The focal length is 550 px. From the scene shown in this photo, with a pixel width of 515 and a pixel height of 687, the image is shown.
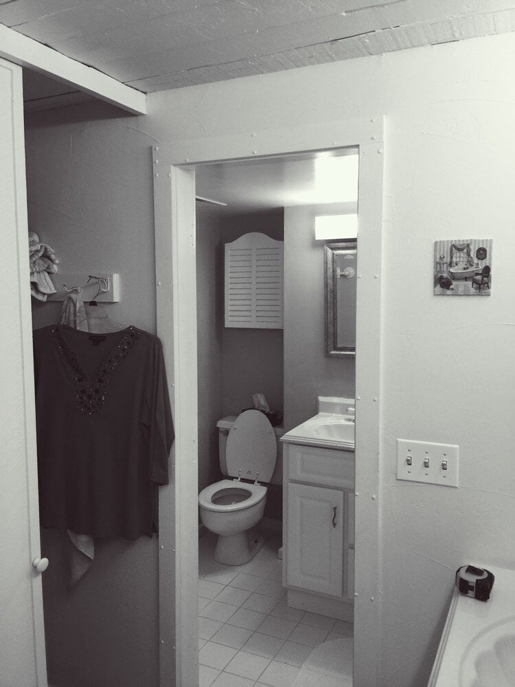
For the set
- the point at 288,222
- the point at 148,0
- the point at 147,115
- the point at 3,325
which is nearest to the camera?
the point at 148,0

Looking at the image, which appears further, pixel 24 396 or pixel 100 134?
pixel 100 134

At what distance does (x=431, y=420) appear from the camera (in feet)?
4.85

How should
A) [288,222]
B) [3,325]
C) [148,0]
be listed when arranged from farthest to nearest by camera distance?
1. [288,222]
2. [3,325]
3. [148,0]

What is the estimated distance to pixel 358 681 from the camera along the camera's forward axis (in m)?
1.56

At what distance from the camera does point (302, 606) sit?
2902 millimetres

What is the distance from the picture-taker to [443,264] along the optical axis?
1426mm

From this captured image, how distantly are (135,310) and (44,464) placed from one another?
620mm

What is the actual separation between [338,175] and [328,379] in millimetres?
1273

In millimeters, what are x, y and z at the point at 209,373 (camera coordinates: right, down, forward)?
(-329, 206, 3766)

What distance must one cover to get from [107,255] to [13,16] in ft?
2.54

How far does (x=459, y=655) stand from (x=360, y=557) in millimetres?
422

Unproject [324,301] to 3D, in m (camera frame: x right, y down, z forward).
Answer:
(0.40, -0.25, 3.23)

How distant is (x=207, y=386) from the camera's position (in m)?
3.74

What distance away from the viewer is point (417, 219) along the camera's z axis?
4.75 feet

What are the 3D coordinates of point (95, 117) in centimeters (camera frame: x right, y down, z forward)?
(-55, -76, 185)

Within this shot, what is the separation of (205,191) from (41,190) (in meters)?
1.10

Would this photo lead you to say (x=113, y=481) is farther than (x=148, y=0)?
Yes

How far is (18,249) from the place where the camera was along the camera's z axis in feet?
4.64

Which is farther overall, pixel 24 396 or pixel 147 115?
pixel 147 115

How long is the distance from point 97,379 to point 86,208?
60 centimetres

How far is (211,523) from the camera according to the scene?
3182mm

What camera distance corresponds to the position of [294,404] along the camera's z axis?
3.38 m
